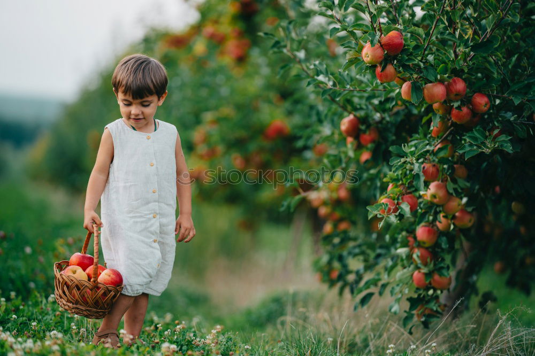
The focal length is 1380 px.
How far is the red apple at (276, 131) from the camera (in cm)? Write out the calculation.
Edge pixels: (264, 131), (289, 131)
Real span ≈ 12.8 cm
Span in the image = 289 - 264 = 25 px
Depth = focal length * real span / span in the image = 1380 * 12.8 / 25 = 706.6 cm
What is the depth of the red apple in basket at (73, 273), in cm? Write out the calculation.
Edge pixels: (62, 271), (87, 280)
Real span ≈ 8.7 cm
Span in the image = sqrt((87 - 62)^2 + (280 - 271)^2) = 27 px
Depth = focal length * real span / span in the image = 1380 * 8.7 / 27 = 444.7 cm
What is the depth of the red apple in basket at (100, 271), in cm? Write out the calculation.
Edge pixels: (86, 275), (105, 267)
Real span ≈ 6.8 cm
Span in the image = sqrt((105 - 86)^2 + (275 - 267)^2) = 21 px
Depth = focal length * real span / span in the image = 1380 * 6.8 / 21 = 446.9 cm
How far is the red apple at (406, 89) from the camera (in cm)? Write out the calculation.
Edge pixels: (407, 81), (406, 100)
Real span ≈ 6.3 cm
Span in the image = sqrt((407 - 406)^2 + (100 - 81)^2) = 19 px
Depth = focal length * real span / span in the image = 1380 * 6.3 / 19 = 457.6 cm
